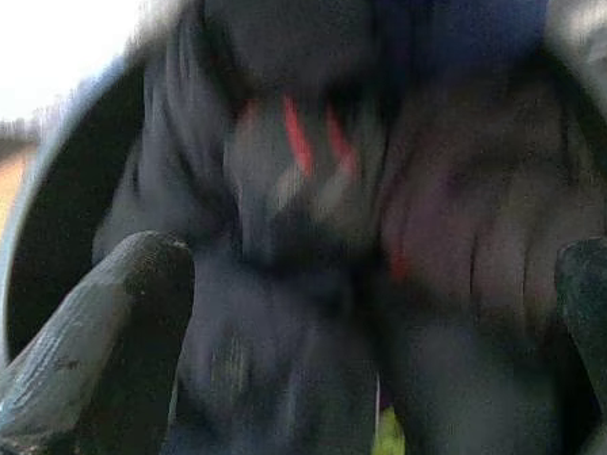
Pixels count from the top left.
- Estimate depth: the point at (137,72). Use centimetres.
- 27 cm
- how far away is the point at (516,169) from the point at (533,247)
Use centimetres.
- 3 cm
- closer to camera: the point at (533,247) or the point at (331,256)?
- the point at (533,247)
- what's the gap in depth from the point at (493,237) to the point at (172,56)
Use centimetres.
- 7 cm
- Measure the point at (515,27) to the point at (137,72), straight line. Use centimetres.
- 18 cm
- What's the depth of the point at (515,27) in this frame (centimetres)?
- 21 cm
